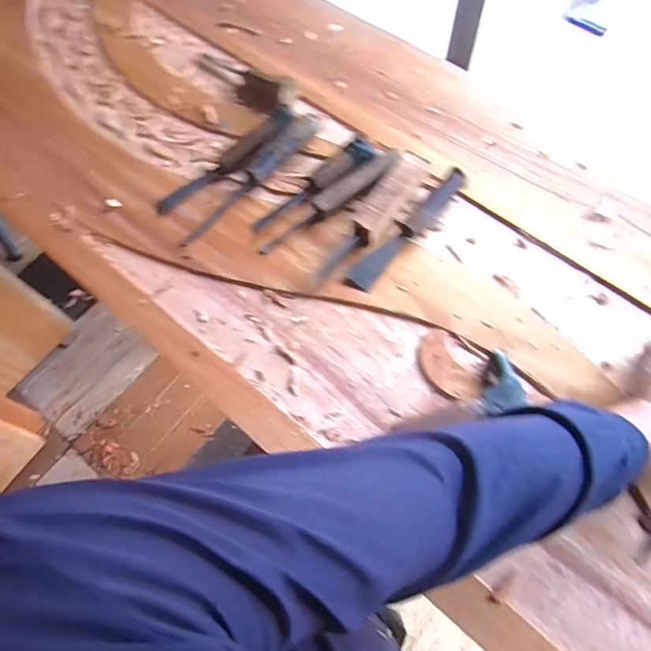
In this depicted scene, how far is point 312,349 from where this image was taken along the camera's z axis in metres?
0.57

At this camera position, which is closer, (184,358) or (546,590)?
(546,590)

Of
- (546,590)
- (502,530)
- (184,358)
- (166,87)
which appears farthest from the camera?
(166,87)

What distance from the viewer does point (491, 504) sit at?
0.995 ft

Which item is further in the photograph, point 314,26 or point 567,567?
point 314,26

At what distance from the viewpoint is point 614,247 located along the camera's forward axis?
0.59 metres

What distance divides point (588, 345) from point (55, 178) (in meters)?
0.71

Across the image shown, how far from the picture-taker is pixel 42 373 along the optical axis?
1518mm

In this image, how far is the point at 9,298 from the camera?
1395mm

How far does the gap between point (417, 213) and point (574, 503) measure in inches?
15.22

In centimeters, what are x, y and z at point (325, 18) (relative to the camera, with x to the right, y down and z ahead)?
(0.1, -47.5, 76.4)

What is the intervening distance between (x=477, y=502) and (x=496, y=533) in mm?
30

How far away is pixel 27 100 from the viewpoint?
0.74m

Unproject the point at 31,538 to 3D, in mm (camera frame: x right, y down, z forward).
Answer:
(-84, 61, 141)

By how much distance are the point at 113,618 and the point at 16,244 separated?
186.4 centimetres

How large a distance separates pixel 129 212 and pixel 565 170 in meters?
0.57

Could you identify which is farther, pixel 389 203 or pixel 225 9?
pixel 225 9

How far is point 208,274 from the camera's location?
61.6 cm

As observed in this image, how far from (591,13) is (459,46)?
733 mm

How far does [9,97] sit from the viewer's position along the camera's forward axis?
2.430ft

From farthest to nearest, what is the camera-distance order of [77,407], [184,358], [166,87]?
[77,407]
[166,87]
[184,358]

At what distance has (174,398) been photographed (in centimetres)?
149.6

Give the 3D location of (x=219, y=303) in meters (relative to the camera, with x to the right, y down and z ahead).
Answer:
(-0.128, -0.027, 0.598)
